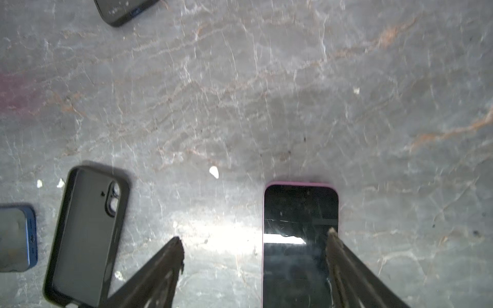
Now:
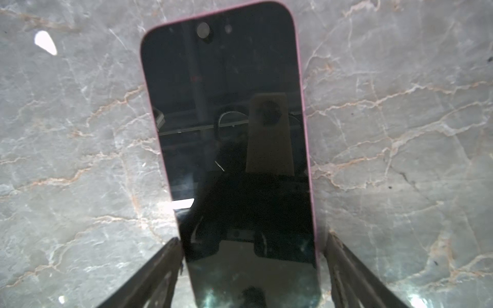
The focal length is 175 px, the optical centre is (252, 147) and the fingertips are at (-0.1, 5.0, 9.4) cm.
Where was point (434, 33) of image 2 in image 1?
[405, 207]
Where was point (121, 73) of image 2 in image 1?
[247, 193]
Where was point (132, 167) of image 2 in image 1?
[241, 240]
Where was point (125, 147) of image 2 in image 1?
[240, 228]
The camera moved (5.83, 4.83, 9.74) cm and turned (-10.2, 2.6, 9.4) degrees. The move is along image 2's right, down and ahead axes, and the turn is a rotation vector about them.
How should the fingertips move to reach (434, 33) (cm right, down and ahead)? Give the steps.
Match in image 1: (405, 207)
Lens distortion: small, but non-square pixels can throw off triangulation
Depth by eye ≈ 7.9 cm
Right of the camera ≈ 8.2 cm
Down from the camera ≈ -4.9 cm
Offset = (right, down, depth) − fingertips = (8.2, -4.9, 7.9) − (-0.1, 5.0, 9.4) = (8.3, -9.9, -1.5) cm
Would closing now pinch that exact spot? no
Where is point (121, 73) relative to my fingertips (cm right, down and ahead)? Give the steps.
Match in image 1: (247, 193)
Lens distortion: small
Without the rotation = (247, 193) rotated by (10.2, -2.6, -9.4) degrees = (244, 162)
Shift in x = 244 − 121 = 123 px
Pixels from centre = 244 − 252 = -8 px
Depth = (focal length × move right − pixels from centre × move ahead) ÷ shift = (175 × 5.83 − (-8) × 9.74) ÷ 123 = (1020.25 − (-77.92)) ÷ 123 = 1098.17 ÷ 123 = 8.9 cm
Right of the camera ≈ -6.8 cm
Down from the camera ≈ -3.6 cm
Offset = (right, down, depth) − fingertips = (-6.8, -3.6, 8.9) − (-0.1, 5.0, 9.4) = (-6.7, -8.6, -0.5) cm
Would closing now pinch that exact spot? no
